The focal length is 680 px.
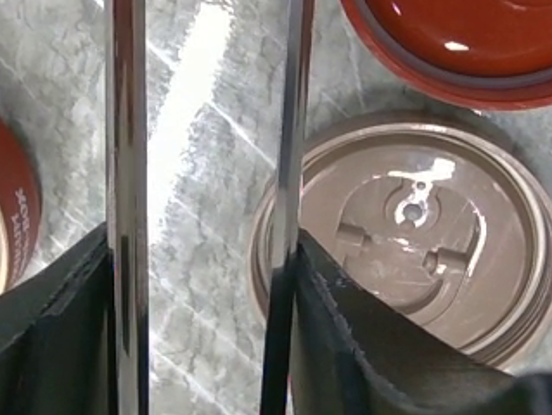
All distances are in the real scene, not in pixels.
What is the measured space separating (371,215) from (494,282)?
0.06m

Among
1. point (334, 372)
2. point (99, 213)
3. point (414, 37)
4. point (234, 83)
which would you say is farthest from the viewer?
point (99, 213)

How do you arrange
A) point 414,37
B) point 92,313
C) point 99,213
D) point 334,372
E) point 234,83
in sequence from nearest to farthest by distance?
point 334,372 → point 92,313 → point 414,37 → point 234,83 → point 99,213

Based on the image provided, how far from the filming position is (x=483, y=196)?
10.20 inches

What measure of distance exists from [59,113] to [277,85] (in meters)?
0.09

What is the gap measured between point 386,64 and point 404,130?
0.099 feet

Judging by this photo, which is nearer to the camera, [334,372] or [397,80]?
[334,372]

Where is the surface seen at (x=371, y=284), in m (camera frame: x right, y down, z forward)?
(0.038, 0.030, 0.277)

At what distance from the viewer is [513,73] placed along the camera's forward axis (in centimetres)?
23.6

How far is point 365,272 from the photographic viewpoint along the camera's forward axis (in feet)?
0.90

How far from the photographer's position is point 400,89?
0.25 meters

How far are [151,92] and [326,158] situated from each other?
0.07m

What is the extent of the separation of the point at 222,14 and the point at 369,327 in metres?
0.18

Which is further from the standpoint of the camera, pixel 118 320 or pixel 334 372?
pixel 118 320

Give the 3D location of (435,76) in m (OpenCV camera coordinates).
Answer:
(0.054, -0.045, 0.233)

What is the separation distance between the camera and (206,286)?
0.29 meters

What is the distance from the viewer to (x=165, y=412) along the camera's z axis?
32.1cm

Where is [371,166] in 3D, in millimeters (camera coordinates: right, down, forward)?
(35, -15, 255)

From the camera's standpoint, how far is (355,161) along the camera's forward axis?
0.25 m

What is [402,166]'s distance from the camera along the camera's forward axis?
25.5 centimetres

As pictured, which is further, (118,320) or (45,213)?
(45,213)

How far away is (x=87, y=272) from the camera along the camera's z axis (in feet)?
0.37
